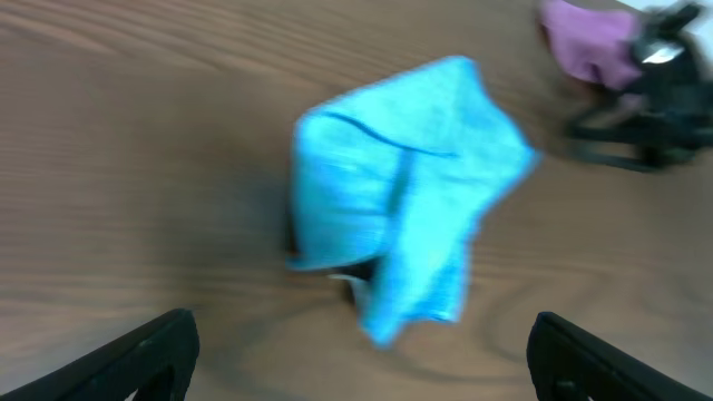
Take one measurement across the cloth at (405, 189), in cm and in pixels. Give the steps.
Actual size ≈ 20.9 cm
Opposite edges: (368, 87), (453, 321)
Size in the image = √((453 − 368)² + (321 − 87)²) = 249 px
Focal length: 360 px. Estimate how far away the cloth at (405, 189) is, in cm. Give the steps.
Depth = focal length × actual size ÷ size in the image = 360 × 20.9 ÷ 249 = 30.2 cm
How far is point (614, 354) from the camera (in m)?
0.068
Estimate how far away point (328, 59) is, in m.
0.339
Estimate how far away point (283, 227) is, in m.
0.263
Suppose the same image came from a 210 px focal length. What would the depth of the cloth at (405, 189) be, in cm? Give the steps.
Depth = focal length × actual size ÷ size in the image = 210 × 20.9 ÷ 249 = 17.6 cm
